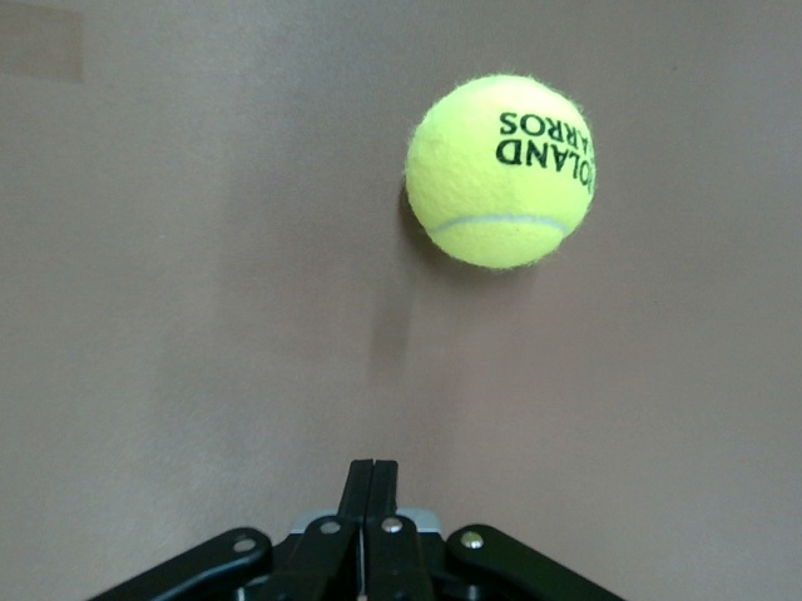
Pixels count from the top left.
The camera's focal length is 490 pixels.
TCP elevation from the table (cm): 5.0
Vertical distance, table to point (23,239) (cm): 0.0
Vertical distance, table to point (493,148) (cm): 5.7
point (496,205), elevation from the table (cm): 5.5
